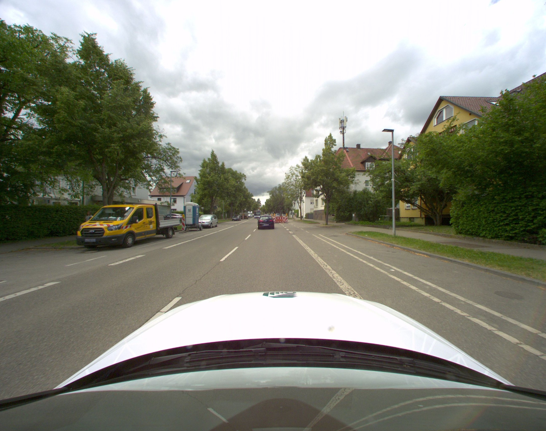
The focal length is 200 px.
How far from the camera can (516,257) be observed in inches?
233

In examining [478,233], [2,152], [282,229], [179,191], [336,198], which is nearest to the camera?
[478,233]

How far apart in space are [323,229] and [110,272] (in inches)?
650

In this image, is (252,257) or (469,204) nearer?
(252,257)

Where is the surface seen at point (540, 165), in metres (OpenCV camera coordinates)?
(9.13, -1.67, 7.08)

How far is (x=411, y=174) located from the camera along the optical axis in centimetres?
1548

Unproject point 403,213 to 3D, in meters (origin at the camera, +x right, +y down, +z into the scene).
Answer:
(15.53, -0.09, 25.02)

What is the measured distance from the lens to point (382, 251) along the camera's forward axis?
8034mm

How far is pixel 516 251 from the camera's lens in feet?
22.9

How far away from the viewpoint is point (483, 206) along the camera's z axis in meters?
9.23

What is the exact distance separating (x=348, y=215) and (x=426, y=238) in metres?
19.8

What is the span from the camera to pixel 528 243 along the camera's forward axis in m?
7.72

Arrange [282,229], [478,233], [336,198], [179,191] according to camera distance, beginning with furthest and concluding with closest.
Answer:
[179,191]
[336,198]
[282,229]
[478,233]

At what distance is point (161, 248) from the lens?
9698 mm

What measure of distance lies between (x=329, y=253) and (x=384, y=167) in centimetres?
1107

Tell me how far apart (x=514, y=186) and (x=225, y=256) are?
37.9 ft

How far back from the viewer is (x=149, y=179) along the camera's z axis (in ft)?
80.8

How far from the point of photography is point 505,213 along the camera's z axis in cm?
835

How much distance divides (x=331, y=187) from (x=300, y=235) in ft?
31.4

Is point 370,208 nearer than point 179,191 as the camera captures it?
Yes

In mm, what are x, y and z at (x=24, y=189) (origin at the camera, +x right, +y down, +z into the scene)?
(-15368, -1493, 12465)

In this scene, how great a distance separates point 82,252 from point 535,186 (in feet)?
59.8
